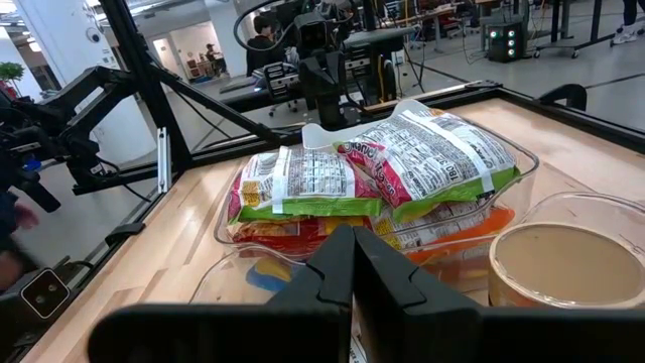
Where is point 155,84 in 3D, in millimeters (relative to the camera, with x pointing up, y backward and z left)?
(209, -683, 352)

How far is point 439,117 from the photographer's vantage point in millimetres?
300

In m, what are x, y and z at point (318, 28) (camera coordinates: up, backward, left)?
(0.244, -0.515, 0.007)

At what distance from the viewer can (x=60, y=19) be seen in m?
3.334

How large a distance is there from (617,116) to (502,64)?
2.465 m

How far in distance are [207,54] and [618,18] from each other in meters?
5.924

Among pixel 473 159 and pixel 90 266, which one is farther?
pixel 90 266

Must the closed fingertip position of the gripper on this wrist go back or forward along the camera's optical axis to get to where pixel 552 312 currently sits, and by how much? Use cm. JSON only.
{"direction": "back", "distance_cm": 7.4}

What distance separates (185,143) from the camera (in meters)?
0.749

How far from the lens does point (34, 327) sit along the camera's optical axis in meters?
0.359

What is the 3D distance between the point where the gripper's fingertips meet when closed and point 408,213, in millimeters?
139

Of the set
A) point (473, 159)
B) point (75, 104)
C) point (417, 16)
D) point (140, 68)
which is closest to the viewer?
point (473, 159)

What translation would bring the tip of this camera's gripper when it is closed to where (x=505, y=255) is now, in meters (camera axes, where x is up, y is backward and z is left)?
(-0.022, -0.072, -0.091)

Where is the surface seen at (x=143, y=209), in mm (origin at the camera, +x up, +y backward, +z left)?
(-48, -611, 337)

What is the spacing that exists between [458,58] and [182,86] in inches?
219.84

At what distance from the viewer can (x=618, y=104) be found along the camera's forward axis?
2722 millimetres

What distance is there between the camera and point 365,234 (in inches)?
3.75

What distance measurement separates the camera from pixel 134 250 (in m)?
0.481

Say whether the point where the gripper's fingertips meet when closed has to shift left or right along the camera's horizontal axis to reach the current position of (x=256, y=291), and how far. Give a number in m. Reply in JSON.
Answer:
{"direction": "left", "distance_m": 0.080}

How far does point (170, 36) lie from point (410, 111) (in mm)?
5219

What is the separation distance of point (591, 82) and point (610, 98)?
510mm

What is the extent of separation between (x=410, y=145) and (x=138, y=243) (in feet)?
1.435

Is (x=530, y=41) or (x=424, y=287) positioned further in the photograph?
(x=530, y=41)

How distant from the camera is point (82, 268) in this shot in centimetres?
44.8

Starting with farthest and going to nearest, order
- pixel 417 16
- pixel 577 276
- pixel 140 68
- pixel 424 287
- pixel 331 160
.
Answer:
pixel 417 16 > pixel 140 68 > pixel 331 160 > pixel 577 276 > pixel 424 287

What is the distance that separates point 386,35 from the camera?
3.849 feet

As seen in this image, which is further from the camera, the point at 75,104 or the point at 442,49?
the point at 442,49
